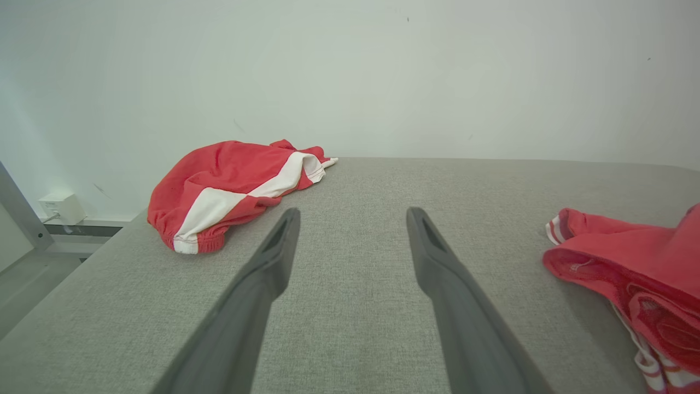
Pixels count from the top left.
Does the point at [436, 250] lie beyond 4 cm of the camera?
yes
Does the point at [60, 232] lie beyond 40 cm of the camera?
yes
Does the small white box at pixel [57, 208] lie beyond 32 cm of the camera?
yes
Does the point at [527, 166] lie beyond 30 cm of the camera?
yes
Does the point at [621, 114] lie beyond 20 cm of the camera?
yes
